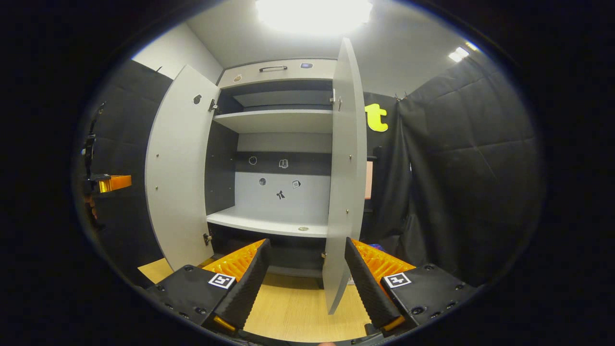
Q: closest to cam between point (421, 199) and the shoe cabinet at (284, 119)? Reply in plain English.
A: Of point (421, 199) and the shoe cabinet at (284, 119), the lower depth value goes to the shoe cabinet at (284, 119).
